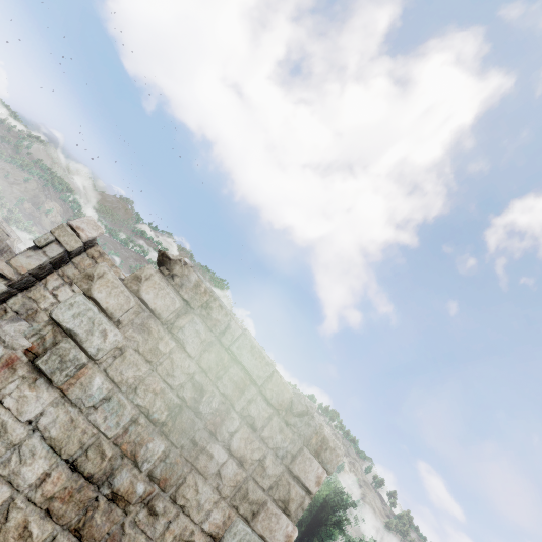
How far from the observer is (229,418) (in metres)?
4.39

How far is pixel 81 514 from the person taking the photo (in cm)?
348

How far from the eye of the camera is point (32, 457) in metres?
3.34

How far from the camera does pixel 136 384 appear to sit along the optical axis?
390cm

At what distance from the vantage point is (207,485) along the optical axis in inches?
163

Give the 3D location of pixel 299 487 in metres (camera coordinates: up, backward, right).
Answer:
(-3.24, -4.77, 0.42)

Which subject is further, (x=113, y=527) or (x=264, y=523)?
(x=264, y=523)

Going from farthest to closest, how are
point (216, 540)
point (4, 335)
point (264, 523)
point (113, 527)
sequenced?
point (264, 523)
point (216, 540)
point (113, 527)
point (4, 335)

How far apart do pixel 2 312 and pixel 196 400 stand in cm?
646

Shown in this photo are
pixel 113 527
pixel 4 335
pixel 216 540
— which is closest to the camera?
pixel 4 335

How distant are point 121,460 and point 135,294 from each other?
6.28 feet

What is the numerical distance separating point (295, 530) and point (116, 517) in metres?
2.51

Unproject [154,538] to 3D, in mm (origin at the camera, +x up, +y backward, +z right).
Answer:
(-3164, -3779, -1381)

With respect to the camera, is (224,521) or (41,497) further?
(224,521)

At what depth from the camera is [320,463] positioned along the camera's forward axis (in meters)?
5.00

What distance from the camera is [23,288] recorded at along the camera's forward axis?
7.74 m

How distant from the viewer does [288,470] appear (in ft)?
15.5

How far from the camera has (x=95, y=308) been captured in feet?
12.3

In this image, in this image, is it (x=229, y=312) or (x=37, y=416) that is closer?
(x=37, y=416)

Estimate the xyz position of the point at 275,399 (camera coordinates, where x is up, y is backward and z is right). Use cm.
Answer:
(-191, -476, 6)

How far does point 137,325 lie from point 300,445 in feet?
9.85

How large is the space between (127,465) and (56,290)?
6.17 meters

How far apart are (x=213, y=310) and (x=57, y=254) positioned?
15.5 feet
